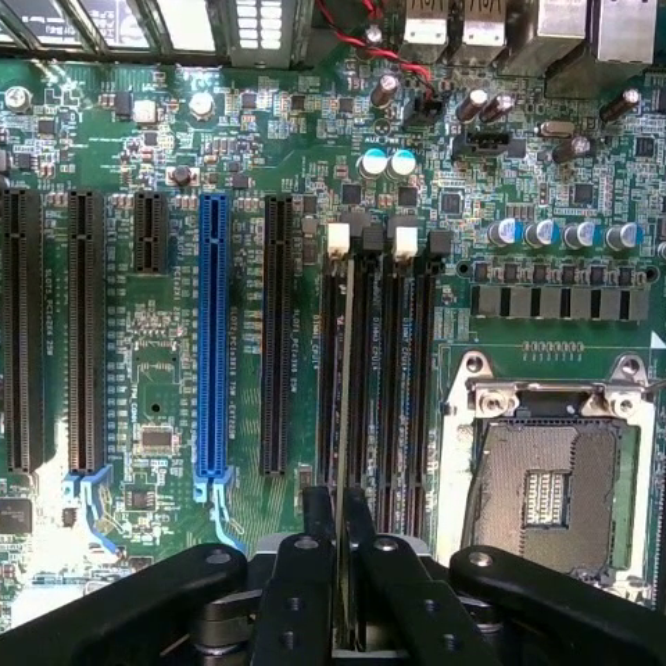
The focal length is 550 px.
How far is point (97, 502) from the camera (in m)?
0.178
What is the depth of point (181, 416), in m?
0.183
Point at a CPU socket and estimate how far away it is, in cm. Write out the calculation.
Pixel: (551, 486)
Edge pixels: (439, 458), (651, 470)
Span in the image = sqrt((651 - 439)^2 + (470 - 458)^2) = 212 px
Actual span: about 7.8 cm
Depth = focal length * actual span / span in the image = 550 * 7.8 / 212 = 20.2 cm
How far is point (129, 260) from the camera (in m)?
0.180
